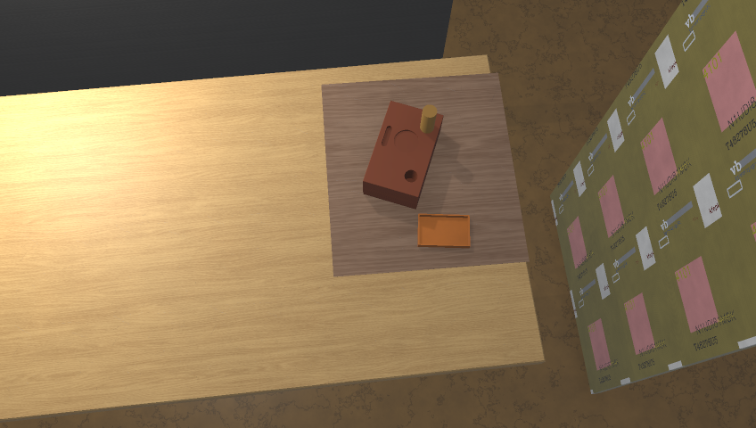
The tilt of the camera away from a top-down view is 20 deg.
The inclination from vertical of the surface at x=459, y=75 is 89 deg.
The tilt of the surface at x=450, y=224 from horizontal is 0 deg.
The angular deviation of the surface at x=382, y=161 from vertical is 90 deg.
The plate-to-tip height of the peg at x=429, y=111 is 5.6 centimetres.
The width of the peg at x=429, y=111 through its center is 2.3 centimetres.
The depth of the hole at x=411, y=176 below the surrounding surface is 3.4 centimetres.
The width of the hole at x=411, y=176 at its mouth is 2.2 centimetres.
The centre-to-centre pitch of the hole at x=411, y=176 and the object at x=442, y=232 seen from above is 9.5 centimetres.
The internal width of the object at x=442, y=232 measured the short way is 5.0 centimetres.
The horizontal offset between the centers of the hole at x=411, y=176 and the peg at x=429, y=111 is 9.3 centimetres.
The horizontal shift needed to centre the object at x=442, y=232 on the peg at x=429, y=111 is 16.8 centimetres.
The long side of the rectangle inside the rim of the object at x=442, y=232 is 8.1 centimetres.
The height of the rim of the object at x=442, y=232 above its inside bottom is 0.9 centimetres.
